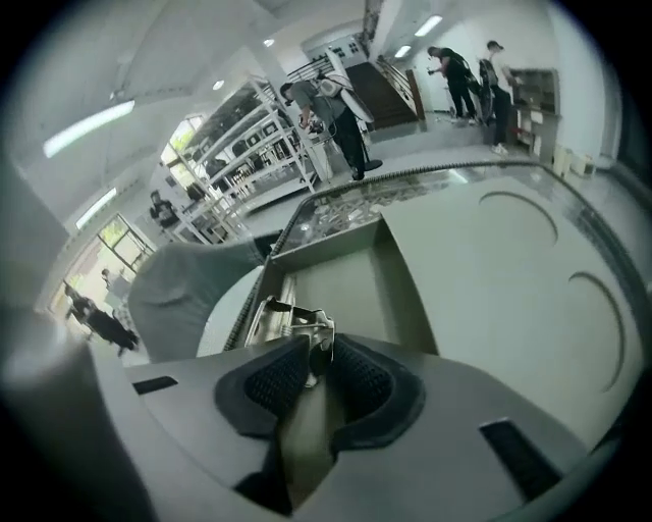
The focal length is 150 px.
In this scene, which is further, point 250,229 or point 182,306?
point 250,229

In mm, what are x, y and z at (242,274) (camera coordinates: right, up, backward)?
(-279, -57, -498)

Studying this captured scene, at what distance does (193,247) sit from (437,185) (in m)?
0.65

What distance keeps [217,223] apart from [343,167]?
226.6 cm

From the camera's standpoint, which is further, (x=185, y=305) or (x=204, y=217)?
(x=204, y=217)

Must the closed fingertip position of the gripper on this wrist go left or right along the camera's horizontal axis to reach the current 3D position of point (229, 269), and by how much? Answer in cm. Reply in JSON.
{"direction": "left", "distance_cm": 30.6}

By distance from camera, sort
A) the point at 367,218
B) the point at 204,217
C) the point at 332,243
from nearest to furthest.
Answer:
the point at 332,243 < the point at 367,218 < the point at 204,217

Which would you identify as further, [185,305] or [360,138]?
[360,138]

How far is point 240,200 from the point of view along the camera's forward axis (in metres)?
3.38

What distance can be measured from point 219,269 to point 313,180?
235.6 cm

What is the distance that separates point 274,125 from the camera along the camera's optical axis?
1.68 m

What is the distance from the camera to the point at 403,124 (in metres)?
2.59

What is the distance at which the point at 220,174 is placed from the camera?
218.8 centimetres

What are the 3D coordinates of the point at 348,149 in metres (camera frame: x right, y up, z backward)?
(0.272, 1.164, -1.430)

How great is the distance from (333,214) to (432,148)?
9.443 feet

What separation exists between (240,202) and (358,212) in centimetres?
396.8

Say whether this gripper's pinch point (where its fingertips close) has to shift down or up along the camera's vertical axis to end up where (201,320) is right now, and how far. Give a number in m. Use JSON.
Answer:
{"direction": "down", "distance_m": 0.155}

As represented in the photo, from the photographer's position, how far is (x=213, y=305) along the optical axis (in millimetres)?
452

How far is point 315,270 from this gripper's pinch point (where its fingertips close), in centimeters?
9.8

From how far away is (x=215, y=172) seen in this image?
223.5cm

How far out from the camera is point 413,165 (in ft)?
5.59

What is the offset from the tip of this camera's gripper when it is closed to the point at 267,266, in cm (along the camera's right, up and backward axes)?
(-6.4, 4.3, -8.3)

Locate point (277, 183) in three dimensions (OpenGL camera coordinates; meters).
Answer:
(-1.028, 1.698, -3.184)

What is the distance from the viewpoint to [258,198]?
296.5 cm

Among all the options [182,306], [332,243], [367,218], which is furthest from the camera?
[182,306]

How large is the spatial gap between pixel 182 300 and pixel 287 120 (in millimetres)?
2706

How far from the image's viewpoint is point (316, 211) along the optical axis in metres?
0.33
